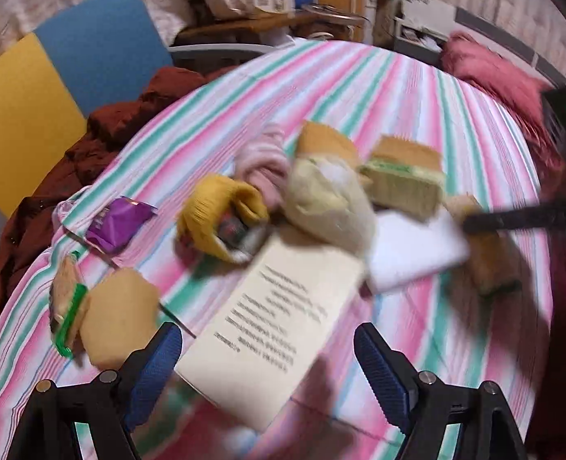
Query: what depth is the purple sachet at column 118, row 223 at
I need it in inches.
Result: 7.1in
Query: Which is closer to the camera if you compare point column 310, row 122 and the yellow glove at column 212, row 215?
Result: the yellow glove at column 212, row 215
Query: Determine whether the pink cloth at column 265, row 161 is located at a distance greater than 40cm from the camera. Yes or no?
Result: no
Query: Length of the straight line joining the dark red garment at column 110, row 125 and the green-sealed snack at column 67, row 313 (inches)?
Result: 19.2in
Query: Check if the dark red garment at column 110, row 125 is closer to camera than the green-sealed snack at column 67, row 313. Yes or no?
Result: no
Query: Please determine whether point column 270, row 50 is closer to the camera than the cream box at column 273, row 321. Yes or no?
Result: no
